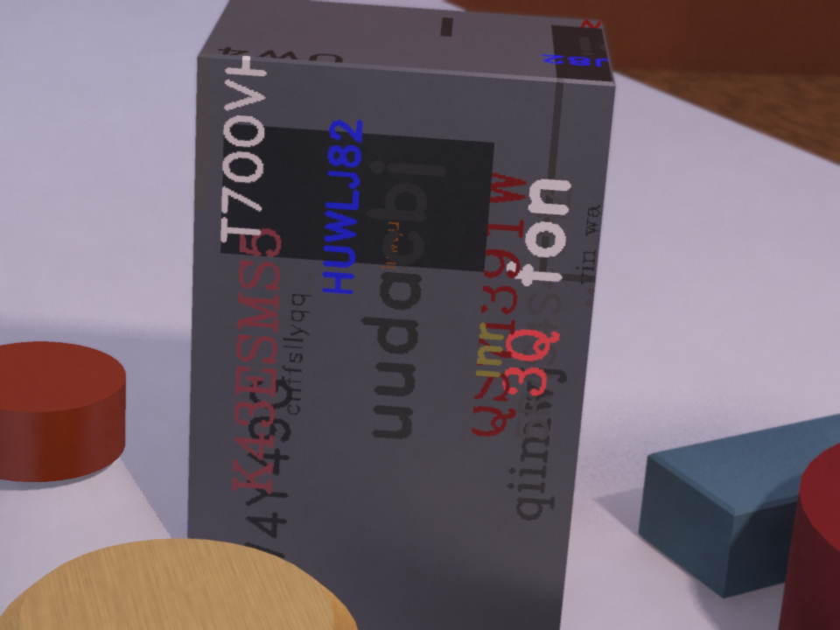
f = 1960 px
[INFO] the spot at column 239, row 434 z distance from camera: 49 centimetres.
[INFO] the spot at column 105, row 12 observed depth: 117 centimetres.
[INFO] camera-to-spot at column 71, row 382 distance: 34 centimetres.
[INFO] the spot at column 337, row 430 z distance from camera: 49 centimetres.
[INFO] farther of the spot at column 780, row 110 and the spot at column 247, row 130: The spot at column 780, row 110.
[INFO] depth of the spot at column 318, row 585: 29 centimetres.
[INFO] Euclidean distance the spot at column 247, row 130 to the spot at column 71, row 382: 14 centimetres.
